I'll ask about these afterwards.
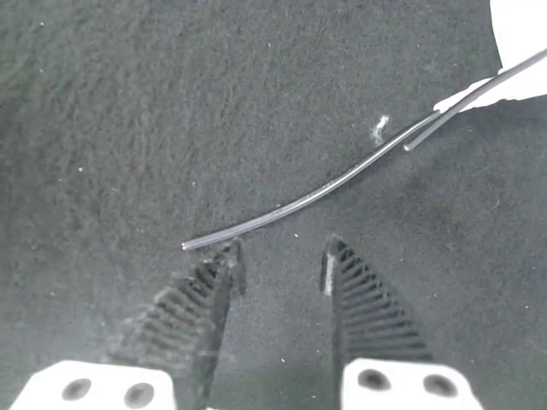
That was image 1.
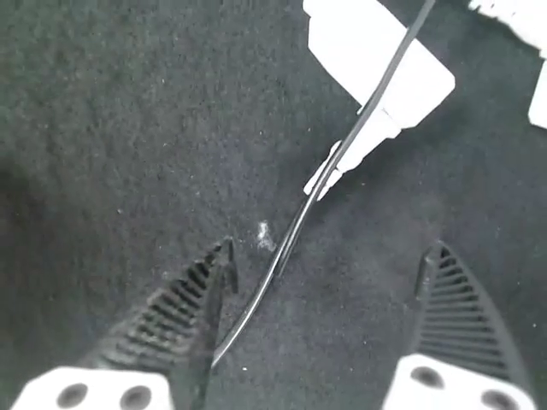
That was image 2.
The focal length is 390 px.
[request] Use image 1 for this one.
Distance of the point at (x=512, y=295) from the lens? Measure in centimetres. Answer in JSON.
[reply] {"result_cm": 19.4}
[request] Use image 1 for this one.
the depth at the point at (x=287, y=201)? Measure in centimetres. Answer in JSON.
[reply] {"result_cm": 17.8}
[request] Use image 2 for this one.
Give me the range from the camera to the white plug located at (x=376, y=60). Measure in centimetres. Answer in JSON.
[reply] {"result_cm": 14.3}
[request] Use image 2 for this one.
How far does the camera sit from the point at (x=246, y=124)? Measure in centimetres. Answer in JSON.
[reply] {"result_cm": 15.3}
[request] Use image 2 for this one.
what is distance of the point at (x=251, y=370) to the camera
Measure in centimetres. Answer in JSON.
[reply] {"result_cm": 16.7}
